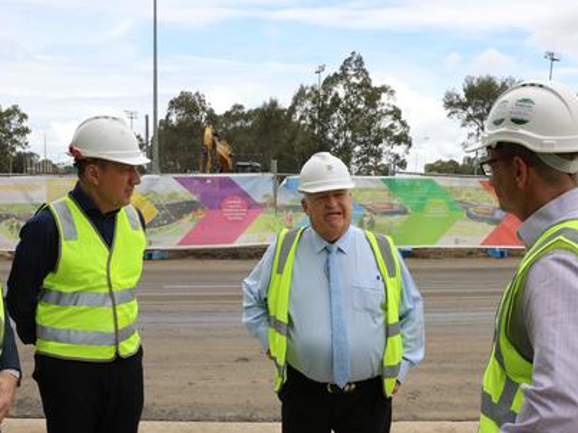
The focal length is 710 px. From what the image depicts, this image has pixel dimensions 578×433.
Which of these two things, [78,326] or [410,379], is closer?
[78,326]

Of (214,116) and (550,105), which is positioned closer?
(550,105)

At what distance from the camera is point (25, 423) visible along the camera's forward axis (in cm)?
533

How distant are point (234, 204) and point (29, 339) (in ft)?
44.3

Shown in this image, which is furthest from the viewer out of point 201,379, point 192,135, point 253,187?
point 192,135

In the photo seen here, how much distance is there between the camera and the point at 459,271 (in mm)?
15382

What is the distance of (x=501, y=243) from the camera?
17774mm

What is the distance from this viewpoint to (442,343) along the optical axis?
8.41m

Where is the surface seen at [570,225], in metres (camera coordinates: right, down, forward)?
(0.79, 0.03, 2.03)

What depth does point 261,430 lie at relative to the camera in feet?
17.4

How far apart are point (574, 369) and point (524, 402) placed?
0.53ft

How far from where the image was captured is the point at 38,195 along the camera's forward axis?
16369mm

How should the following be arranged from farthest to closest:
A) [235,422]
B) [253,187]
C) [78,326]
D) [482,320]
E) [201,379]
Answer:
1. [253,187]
2. [482,320]
3. [201,379]
4. [235,422]
5. [78,326]

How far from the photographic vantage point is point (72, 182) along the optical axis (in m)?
16.2

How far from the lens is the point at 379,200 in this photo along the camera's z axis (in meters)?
17.1

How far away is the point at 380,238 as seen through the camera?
3.76 meters

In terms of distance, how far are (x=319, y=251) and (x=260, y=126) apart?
59472 millimetres

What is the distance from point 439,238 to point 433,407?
39.2 feet

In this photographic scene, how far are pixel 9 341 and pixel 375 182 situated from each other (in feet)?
48.7

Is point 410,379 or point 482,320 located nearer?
point 410,379

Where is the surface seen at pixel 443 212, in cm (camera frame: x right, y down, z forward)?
(379, -9, 1749)

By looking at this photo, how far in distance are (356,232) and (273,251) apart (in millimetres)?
453

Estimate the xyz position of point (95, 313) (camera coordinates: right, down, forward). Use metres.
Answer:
(-0.95, 0.47, 3.42)
